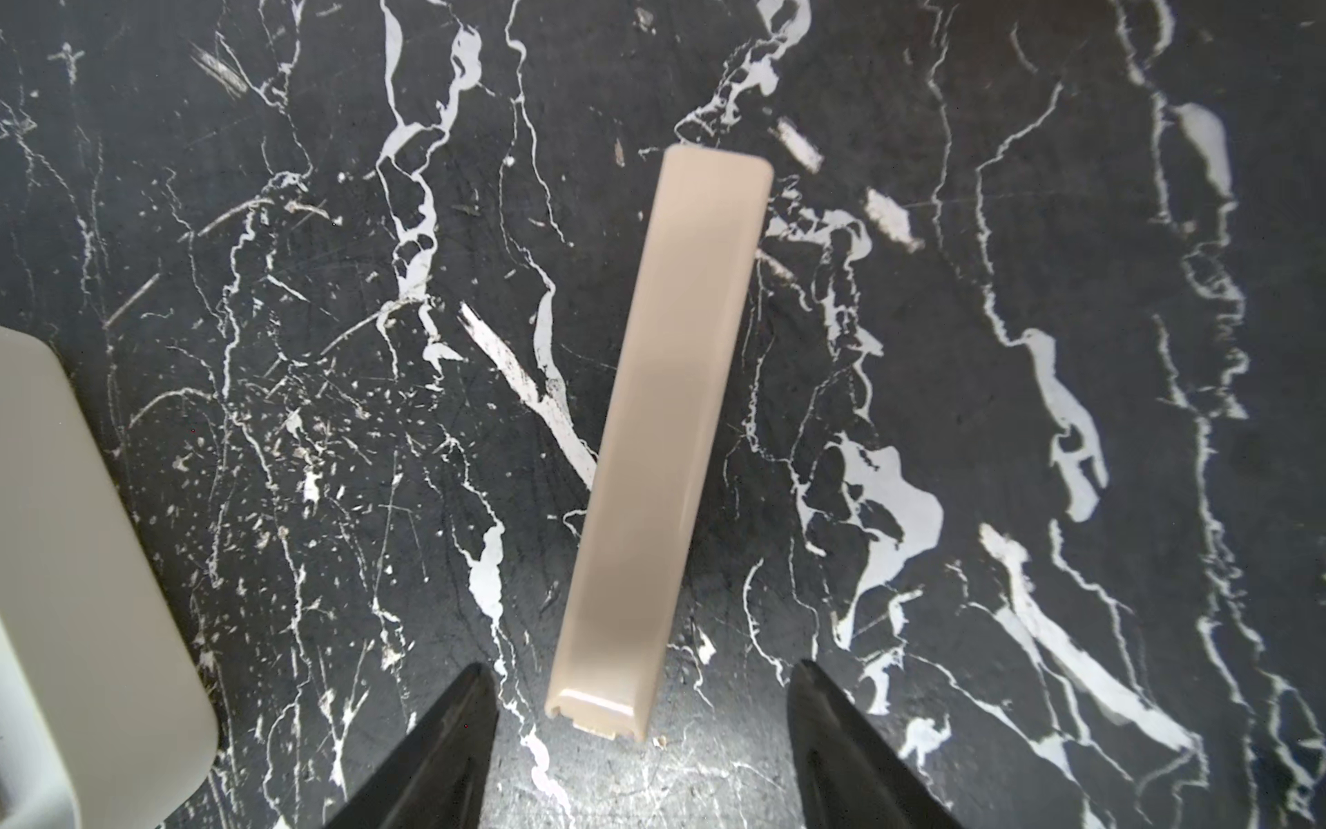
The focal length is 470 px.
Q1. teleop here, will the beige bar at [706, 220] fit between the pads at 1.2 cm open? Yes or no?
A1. no

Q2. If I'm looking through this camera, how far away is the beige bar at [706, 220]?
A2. 110 mm

